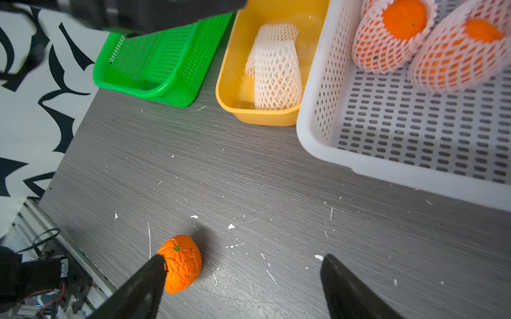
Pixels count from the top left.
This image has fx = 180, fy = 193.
Q: Which way should you move, and how far in each direction, so you point directly at the yellow plastic tub at (304, 13)? Reply in plain English.
A: Translate 109 mm to the right and 171 mm up.
Q: Am I, at my fingertips, closer than 480 mm to the white basket at (373, 125)? (Y/N)
A: Y
Q: fingertips to the yellow plastic tub at (304, 13), forward component along the gripper's axis only? Reply in plain English.
A: I'd say 363 mm.
